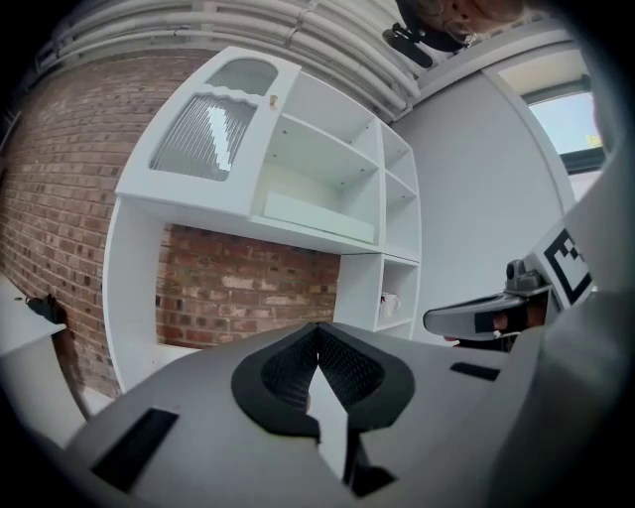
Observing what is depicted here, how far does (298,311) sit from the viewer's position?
2.185ft

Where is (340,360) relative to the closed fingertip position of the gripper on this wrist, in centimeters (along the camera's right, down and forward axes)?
(0.5, 0.9, -3.5)

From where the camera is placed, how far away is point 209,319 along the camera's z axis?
1.594 ft

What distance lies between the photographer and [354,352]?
6.5cm

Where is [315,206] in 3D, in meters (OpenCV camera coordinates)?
(-0.008, -0.112, 0.360)

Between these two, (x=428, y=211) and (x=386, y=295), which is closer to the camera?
(x=386, y=295)

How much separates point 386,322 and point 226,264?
649mm

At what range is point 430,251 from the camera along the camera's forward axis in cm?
89.4

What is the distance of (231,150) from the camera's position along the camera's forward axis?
0.260m

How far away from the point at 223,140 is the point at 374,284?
0.580m

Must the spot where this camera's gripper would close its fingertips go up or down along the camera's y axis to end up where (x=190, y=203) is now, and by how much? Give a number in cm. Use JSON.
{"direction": "up", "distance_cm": 14.4}

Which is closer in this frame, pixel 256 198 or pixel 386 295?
pixel 256 198

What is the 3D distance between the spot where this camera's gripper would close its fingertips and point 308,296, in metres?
0.604

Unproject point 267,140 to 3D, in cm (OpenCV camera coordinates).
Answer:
(-11.7, -25.8, 28.9)

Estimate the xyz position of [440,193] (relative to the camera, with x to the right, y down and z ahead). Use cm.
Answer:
(85.9, -41.3, 85.0)

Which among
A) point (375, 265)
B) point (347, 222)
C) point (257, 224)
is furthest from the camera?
point (375, 265)

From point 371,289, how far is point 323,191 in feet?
1.550

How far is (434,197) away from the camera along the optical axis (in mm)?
889

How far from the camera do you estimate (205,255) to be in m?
0.491

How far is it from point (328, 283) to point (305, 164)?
21.88 inches

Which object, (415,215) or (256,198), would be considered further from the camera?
(415,215)

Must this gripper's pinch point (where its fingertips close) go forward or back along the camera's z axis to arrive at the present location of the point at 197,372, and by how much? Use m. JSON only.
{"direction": "back", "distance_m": 0.070}

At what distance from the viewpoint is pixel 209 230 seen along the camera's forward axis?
49.8 cm

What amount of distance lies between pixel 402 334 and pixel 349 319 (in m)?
0.302

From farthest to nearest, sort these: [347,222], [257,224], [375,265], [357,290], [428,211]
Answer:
[428,211] > [357,290] > [375,265] > [347,222] > [257,224]

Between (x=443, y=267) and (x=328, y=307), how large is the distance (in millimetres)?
778

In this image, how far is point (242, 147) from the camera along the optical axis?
26.4cm
